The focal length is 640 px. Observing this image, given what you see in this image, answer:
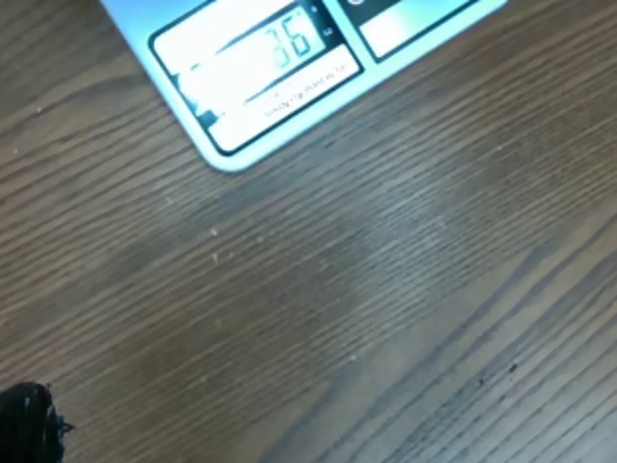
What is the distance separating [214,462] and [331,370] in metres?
0.062

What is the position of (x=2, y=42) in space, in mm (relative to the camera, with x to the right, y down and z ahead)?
(-126, -78, 274)

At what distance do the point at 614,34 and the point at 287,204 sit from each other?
0.168 m

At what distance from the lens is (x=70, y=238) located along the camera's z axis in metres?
0.277

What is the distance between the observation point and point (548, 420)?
11.15 inches

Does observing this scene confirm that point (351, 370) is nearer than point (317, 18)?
No

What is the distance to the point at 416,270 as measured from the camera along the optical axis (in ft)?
0.918

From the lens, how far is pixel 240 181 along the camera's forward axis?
0.277 meters

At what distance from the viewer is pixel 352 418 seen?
28.2 cm

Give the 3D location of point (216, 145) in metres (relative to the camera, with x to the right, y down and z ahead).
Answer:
(-0.036, -0.035, 0.260)

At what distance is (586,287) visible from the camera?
281mm

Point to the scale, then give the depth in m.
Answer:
(331, 16), 0.257 m

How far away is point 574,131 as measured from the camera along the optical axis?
278 millimetres

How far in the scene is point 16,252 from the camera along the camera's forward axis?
0.909 ft

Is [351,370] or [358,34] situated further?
[351,370]

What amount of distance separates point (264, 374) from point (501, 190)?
13.1 centimetres

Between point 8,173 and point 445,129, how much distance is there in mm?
184
